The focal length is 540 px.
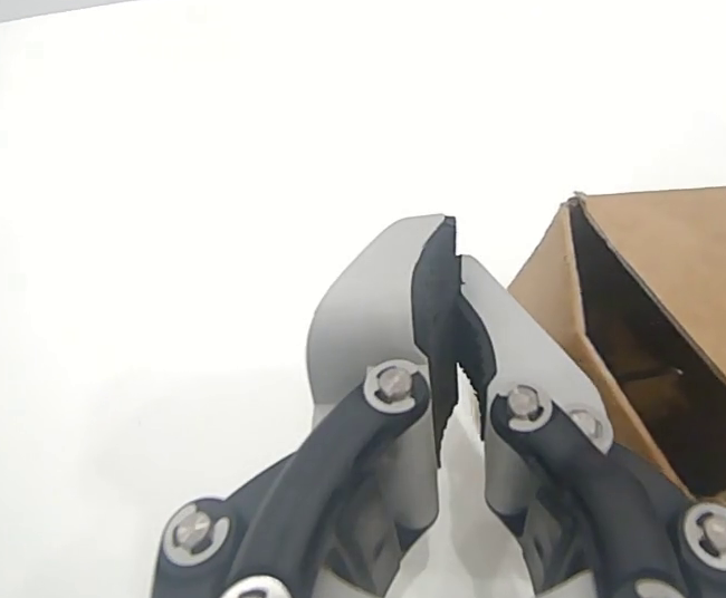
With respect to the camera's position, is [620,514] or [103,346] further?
[103,346]

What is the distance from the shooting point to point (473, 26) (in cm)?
30.9

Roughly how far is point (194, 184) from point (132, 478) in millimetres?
113

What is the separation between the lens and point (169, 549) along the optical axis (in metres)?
0.075

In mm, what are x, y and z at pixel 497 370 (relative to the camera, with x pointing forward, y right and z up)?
(93, 24, -13)

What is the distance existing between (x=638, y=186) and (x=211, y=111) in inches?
7.99

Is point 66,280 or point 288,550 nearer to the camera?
point 288,550

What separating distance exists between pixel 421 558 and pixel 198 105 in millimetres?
208

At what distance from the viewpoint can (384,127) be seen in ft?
0.820

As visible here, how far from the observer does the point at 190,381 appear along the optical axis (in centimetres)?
17.8

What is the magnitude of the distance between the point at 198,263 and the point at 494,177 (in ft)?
0.424

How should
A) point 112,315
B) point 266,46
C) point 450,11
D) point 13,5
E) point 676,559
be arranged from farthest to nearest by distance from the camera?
point 13,5, point 450,11, point 266,46, point 112,315, point 676,559

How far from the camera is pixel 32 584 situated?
0.147 metres

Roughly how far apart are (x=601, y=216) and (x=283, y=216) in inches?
5.20

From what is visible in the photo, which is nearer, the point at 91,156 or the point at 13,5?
the point at 91,156

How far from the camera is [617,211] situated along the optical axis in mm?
118

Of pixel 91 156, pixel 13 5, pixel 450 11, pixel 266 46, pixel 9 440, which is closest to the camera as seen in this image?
pixel 9 440

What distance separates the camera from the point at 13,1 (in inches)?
55.52

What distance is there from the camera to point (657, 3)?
351 millimetres

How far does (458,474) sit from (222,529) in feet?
0.334

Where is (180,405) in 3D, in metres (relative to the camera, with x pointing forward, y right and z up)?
(0.173, -0.054, -0.032)

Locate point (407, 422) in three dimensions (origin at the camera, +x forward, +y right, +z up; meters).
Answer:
(0.086, 0.007, -0.019)

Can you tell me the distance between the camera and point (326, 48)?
0.283 m
